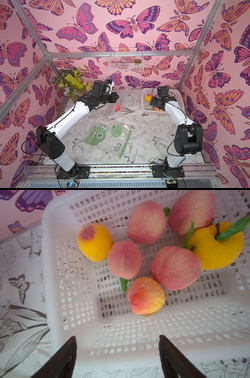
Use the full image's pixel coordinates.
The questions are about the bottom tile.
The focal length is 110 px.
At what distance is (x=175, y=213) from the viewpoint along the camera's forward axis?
7.87 inches

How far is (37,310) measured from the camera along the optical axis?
274 millimetres

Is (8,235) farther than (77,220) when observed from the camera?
Yes

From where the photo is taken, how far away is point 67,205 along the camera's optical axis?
0.586 feet

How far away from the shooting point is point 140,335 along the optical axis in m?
0.180

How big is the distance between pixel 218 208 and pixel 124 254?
0.667ft

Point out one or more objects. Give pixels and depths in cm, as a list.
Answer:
- white basket (131, 353): 14.2 cm

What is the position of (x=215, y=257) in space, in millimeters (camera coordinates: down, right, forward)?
(-37, 136, 169)

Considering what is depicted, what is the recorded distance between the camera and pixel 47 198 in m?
0.278

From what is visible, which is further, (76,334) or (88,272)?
(88,272)

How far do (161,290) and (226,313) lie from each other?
0.372 feet

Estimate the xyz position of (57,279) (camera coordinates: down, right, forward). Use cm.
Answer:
(-0.7, -11.0, 16.4)

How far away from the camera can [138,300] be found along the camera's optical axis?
0.171 m

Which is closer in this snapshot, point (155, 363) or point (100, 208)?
point (155, 363)

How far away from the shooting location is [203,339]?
5.66 inches

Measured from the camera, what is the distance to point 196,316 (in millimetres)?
203

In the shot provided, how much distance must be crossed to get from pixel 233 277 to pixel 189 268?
124 millimetres

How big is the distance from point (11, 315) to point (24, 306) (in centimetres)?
5.0
